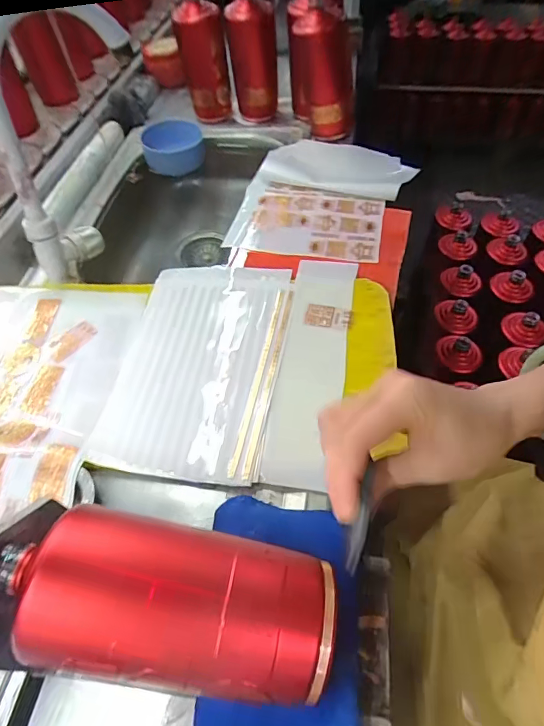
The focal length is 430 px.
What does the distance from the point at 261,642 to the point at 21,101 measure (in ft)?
2.956

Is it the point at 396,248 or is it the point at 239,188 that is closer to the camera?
the point at 396,248

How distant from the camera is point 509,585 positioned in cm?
29.4

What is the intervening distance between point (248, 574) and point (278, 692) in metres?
0.059

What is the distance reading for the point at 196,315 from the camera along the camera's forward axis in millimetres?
520

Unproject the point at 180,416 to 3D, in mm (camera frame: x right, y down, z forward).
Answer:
(-94, 55, 445)

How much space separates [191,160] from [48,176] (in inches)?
9.87

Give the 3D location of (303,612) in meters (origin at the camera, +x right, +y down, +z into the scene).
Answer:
(0.018, 0.143, 0.248)

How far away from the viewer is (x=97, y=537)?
0.842 ft

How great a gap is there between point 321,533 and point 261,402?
15.5cm

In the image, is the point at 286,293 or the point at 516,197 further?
the point at 516,197

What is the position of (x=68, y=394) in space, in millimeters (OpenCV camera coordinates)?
(-217, 33, 463)

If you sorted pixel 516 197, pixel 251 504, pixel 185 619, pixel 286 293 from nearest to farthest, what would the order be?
1. pixel 185 619
2. pixel 251 504
3. pixel 286 293
4. pixel 516 197

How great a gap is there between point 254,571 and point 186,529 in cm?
5.0

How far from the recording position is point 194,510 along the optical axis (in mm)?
392

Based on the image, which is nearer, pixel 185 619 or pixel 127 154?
pixel 185 619

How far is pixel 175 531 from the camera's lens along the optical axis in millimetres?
271

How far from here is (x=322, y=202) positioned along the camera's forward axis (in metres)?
0.638

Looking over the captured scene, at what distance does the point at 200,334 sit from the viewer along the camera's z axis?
0.507 metres

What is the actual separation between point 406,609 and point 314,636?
0.582 feet

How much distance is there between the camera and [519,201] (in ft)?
6.167

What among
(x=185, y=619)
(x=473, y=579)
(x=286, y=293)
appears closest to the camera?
(x=185, y=619)

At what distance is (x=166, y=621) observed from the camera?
23.4cm
